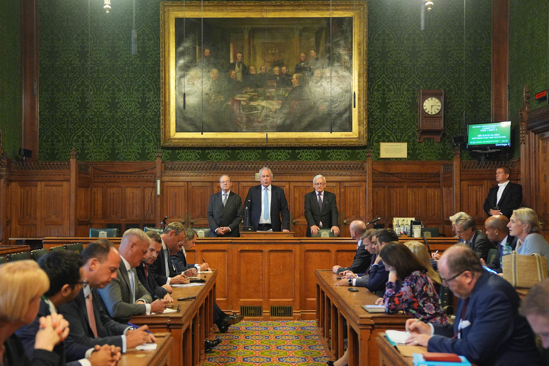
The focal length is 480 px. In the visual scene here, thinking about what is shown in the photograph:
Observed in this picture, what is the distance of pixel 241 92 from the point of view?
33.0 feet

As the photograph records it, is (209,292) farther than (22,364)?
Yes

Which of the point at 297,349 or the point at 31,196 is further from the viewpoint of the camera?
the point at 31,196

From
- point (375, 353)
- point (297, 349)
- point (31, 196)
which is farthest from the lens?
point (31, 196)

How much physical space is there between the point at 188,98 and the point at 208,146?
1.08 meters

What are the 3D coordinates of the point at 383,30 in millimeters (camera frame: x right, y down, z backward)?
(2289, -3213, -10180)

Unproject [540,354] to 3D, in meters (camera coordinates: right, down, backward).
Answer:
(1.27, 0.82, -2.31)

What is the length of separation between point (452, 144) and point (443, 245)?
3.53 m

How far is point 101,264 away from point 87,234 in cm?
727

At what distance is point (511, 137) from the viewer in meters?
9.22

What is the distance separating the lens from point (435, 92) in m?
10.0

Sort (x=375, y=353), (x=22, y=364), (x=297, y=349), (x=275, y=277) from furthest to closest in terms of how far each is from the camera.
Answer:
(x=275, y=277) > (x=297, y=349) > (x=375, y=353) > (x=22, y=364)

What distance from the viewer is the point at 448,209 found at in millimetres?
9586

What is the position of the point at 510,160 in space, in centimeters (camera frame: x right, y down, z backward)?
(449, -44, -917)

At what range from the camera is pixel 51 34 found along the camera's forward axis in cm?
1011

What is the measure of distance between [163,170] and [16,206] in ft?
9.29

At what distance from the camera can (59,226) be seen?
30.5ft

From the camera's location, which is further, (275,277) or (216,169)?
(216,169)

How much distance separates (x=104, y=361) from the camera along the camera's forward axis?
2316mm

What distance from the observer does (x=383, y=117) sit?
10.2 meters

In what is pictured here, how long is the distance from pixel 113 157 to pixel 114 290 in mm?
7288

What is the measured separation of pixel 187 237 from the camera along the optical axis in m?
5.60

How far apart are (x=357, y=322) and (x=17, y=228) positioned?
26.4ft
